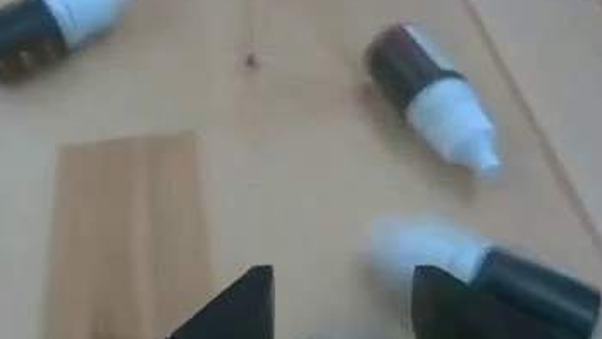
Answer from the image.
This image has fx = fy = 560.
the bottle at (423, 86) width (m) = 0.017
max dimension of the bottle at (423, 86) (m) = 0.048
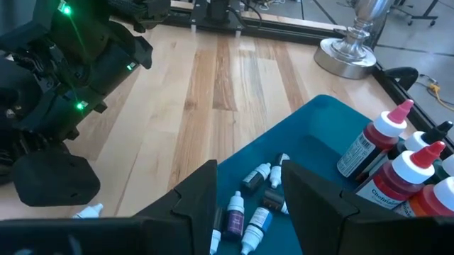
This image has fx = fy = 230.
the white label at (362, 148) width (m) = 0.021
